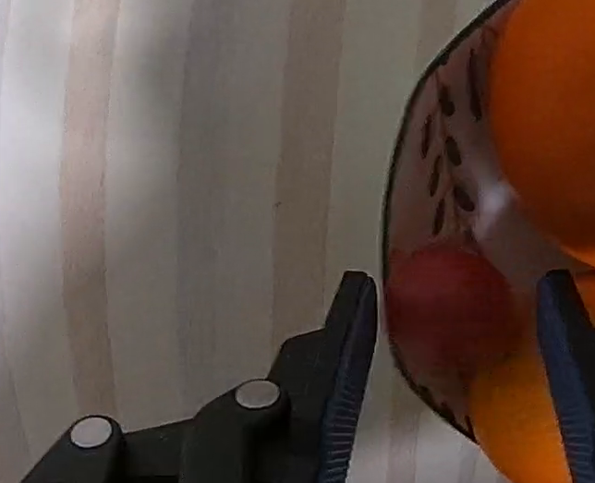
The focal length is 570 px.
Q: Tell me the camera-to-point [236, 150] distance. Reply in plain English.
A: 16.0 cm, roughly.
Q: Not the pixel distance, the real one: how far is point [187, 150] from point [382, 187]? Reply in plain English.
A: Around 5.9 cm.
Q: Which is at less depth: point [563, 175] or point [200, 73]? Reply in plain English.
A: Pretty sure it's point [563, 175].
